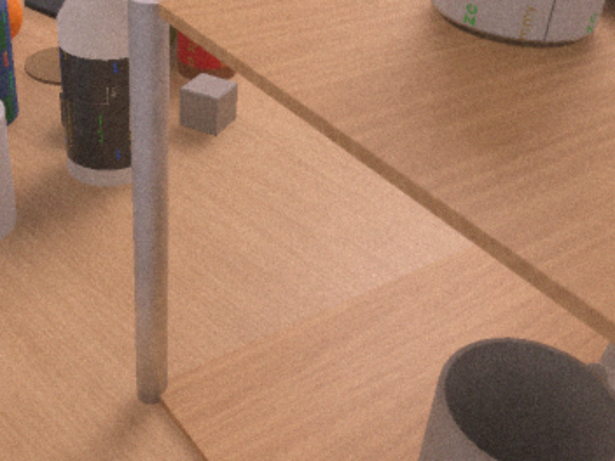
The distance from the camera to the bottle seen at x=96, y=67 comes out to 23.6 in.
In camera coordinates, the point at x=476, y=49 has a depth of 13.2 in.
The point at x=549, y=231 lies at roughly 9.2 in from the camera.
